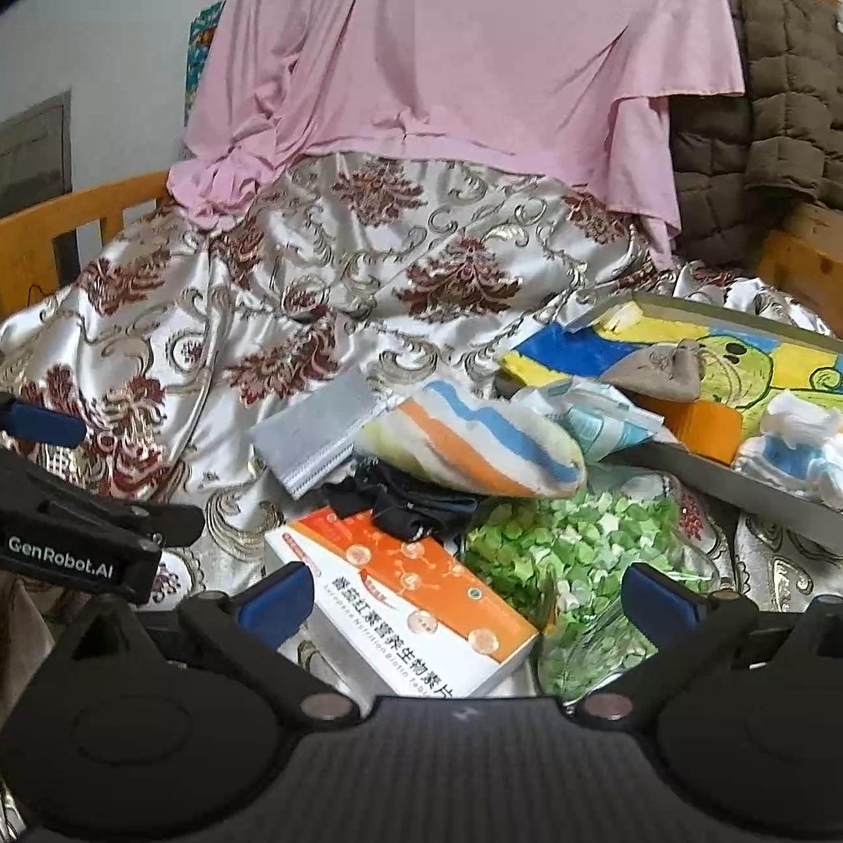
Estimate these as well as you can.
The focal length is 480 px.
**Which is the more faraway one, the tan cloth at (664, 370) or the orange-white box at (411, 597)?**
The tan cloth.

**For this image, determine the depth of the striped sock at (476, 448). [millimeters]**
242 mm.

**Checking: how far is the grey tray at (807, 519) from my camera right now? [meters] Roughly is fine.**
0.26 m.

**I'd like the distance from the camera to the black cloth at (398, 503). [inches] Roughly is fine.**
10 in.

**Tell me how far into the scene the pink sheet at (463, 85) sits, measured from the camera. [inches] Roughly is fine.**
33 in.

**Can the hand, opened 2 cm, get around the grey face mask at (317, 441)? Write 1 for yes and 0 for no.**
0

